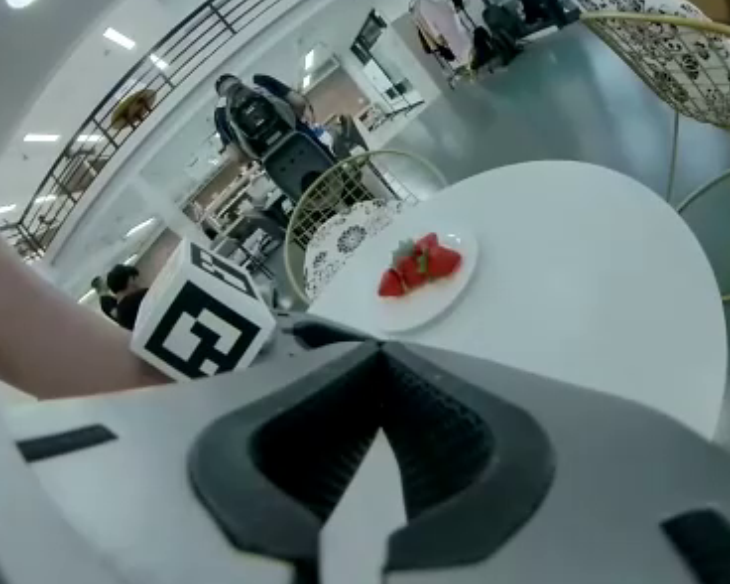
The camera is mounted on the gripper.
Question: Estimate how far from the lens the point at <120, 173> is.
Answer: Roughly 12.2 ft.

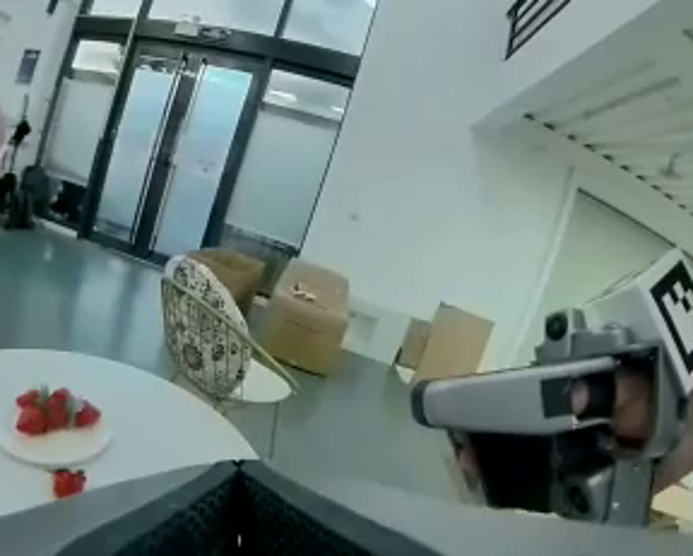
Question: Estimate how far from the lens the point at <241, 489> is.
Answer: Roughly 0.3 ft.

